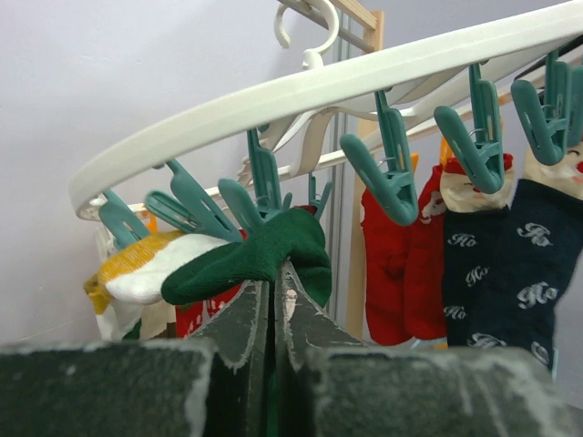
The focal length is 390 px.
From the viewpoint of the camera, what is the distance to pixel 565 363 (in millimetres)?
719

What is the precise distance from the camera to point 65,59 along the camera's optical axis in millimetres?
405

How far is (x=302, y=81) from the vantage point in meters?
0.158

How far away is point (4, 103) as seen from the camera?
1.189 ft

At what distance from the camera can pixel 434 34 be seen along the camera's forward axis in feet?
2.455

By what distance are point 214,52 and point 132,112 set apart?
16.8cm

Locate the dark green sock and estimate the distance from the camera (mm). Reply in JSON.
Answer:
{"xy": [260, 255], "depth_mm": 135}

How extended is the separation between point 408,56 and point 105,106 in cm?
38.9

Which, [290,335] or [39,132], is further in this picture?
[39,132]

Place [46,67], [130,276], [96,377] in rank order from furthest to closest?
[46,67] > [130,276] > [96,377]

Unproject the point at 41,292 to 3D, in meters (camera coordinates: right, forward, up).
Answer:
(-0.266, 0.406, -0.079)

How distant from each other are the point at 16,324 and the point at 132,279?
31.9cm

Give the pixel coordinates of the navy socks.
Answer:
[524, 274]

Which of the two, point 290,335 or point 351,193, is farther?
point 351,193

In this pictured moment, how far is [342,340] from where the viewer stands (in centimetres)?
7.8

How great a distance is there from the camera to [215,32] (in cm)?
56.7

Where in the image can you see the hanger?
(341, 84)

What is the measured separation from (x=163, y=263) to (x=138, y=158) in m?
0.047

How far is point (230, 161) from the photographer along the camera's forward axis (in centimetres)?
63.1

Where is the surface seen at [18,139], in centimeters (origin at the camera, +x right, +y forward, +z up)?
(-26.8, 37.5, 7.7)
